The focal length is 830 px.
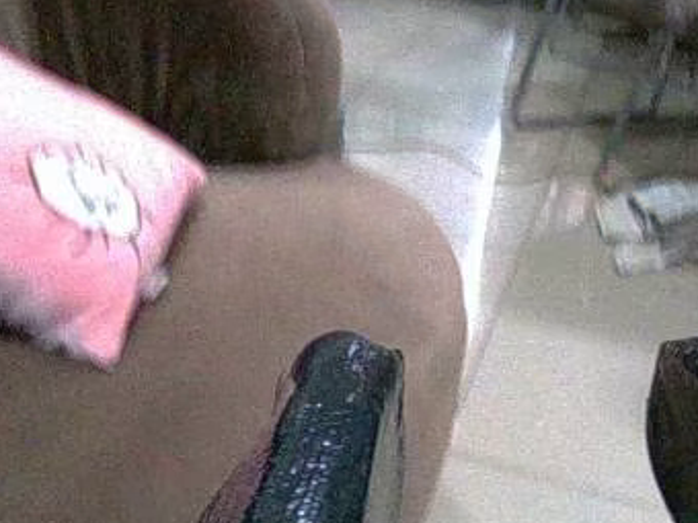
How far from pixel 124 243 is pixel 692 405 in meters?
0.58

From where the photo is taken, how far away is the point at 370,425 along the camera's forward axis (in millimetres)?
73

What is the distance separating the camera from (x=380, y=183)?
3.102 ft

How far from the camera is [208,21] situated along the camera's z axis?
35.40 inches

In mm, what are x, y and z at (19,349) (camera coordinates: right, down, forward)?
(-227, 63, 620)

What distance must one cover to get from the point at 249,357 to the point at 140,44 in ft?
1.38

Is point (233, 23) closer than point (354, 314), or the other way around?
point (354, 314)

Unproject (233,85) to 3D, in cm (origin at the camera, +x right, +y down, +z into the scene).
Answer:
(-12.0, -18.5, 92.1)

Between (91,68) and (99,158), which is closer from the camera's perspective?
(99,158)

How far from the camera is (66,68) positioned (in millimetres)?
893

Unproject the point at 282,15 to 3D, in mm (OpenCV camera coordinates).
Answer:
(-67, -257, 907)

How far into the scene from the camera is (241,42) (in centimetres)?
90.6

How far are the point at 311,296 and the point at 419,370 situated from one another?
0.358 ft

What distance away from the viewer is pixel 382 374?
84mm

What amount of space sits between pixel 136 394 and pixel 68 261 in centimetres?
10.2

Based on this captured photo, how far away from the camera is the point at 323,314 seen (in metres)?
0.69

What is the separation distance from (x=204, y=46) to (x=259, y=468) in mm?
881

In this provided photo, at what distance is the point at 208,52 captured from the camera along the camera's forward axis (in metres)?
0.91

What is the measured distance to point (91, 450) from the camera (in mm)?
551

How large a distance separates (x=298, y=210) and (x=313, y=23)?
22.6 centimetres
